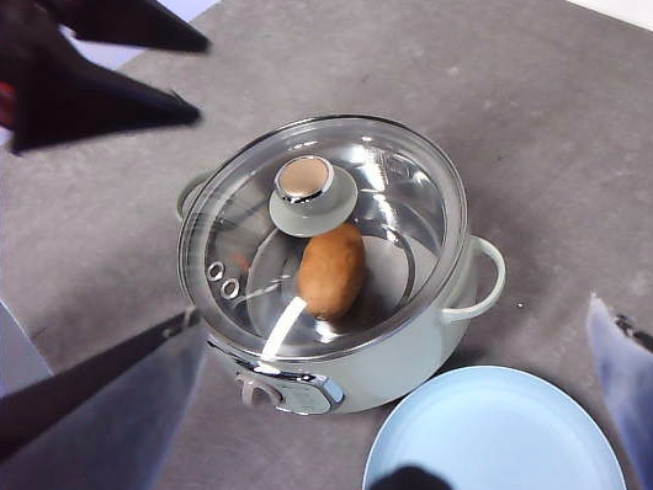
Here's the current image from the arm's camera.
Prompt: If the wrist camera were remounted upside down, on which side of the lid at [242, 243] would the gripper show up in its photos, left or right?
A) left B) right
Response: A

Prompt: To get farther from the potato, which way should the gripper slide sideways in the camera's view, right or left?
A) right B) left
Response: A

